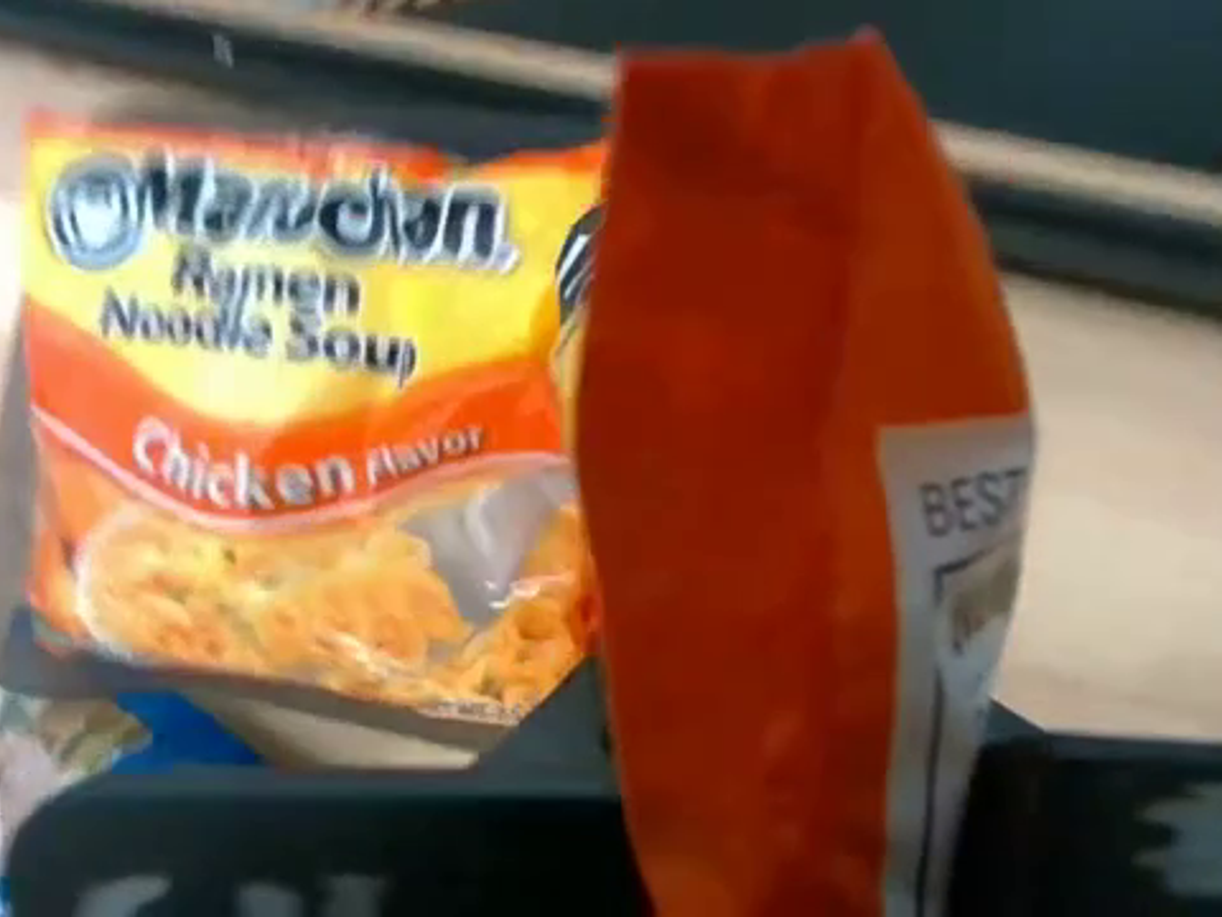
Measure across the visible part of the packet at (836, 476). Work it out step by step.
Physical size ~ 3.2 cm
Opposite edges: (581, 476), (1029, 476)
Apparent size = 1029 - 581 = 448 px
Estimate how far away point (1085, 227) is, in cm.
21.3
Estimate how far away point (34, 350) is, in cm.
16.2
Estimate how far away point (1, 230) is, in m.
0.295
